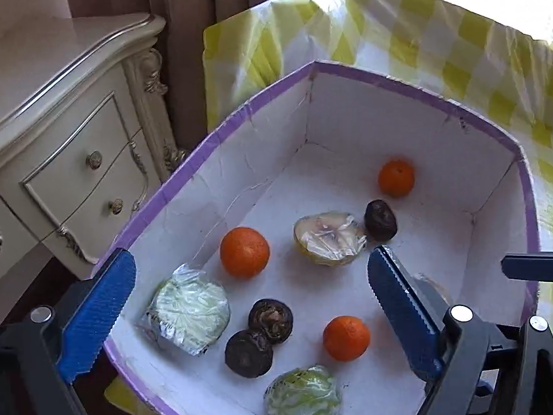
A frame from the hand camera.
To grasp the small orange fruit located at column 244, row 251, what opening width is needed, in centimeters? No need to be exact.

4 cm

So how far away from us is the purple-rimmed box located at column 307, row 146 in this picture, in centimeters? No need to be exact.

38 cm

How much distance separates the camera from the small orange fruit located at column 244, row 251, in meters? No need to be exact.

0.25 m

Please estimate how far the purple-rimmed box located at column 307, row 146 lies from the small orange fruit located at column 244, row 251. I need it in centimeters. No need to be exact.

18 cm

